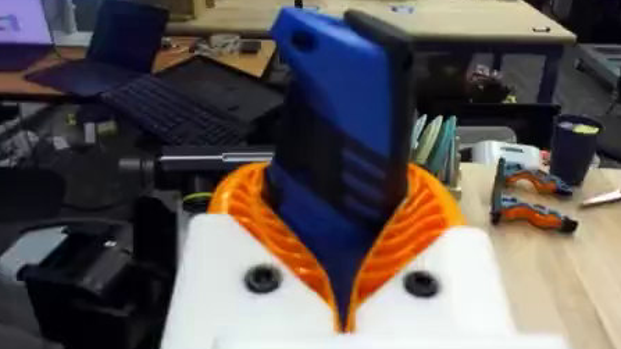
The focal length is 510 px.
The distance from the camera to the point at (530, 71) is 3.49 m.
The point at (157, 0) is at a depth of 2.16 m.
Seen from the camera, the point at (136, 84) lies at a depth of 1.24 m.
